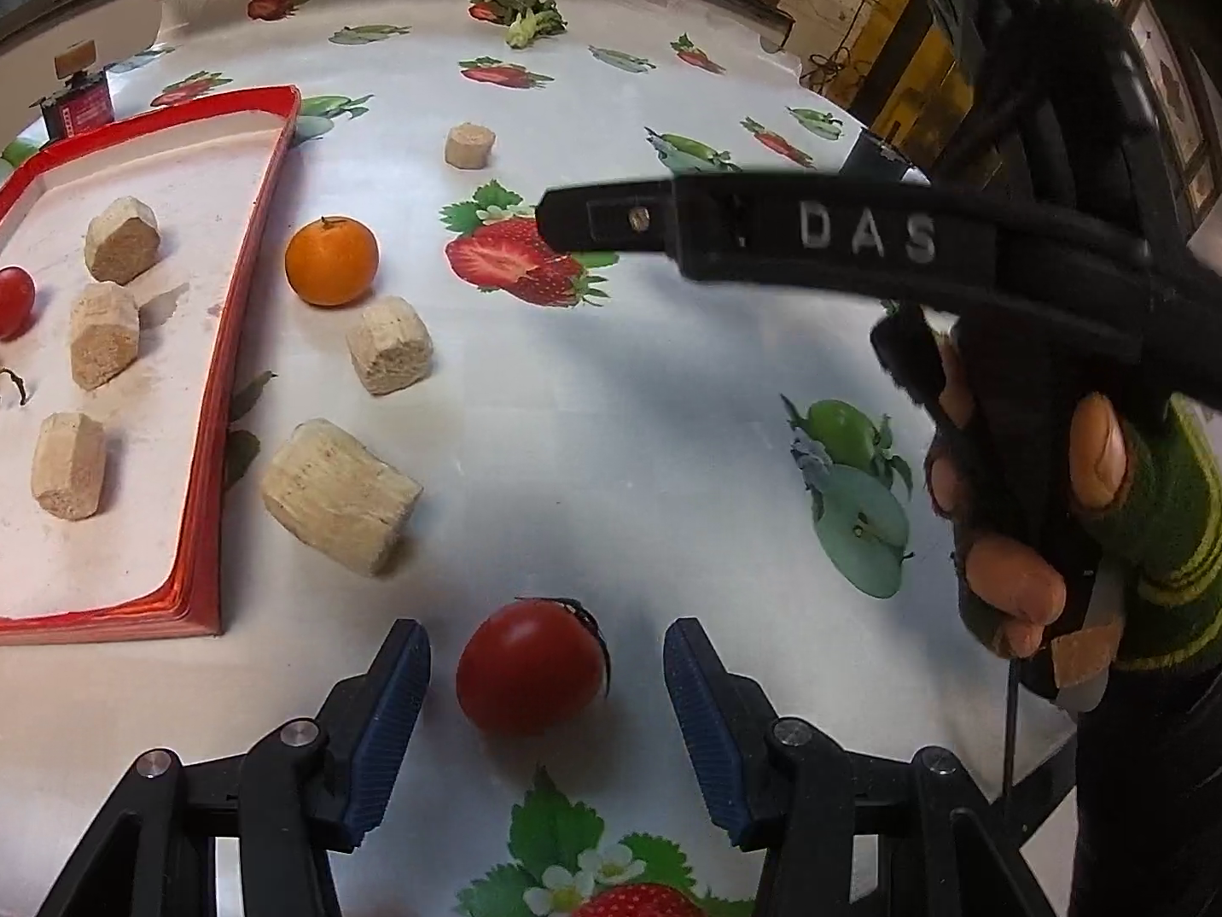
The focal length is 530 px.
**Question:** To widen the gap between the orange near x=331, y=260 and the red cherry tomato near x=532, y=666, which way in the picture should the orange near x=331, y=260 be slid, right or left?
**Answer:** left

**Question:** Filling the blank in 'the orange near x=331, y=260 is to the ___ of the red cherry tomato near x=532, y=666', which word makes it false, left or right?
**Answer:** right

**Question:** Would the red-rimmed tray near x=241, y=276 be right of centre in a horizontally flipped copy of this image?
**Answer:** yes

